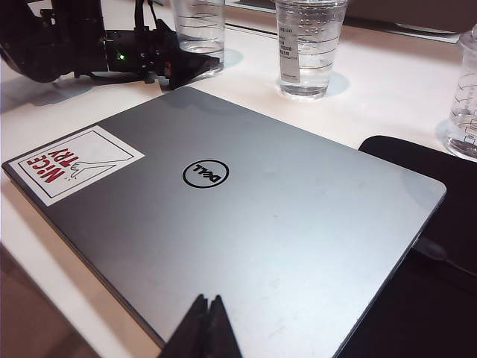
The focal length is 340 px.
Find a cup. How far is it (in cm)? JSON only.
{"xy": [199, 19], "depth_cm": 46.5}
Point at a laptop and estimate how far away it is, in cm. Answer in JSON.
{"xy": [188, 195], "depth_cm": 26.7}
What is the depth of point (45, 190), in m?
0.279
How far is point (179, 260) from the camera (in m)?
0.219
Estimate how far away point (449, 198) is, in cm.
27.8
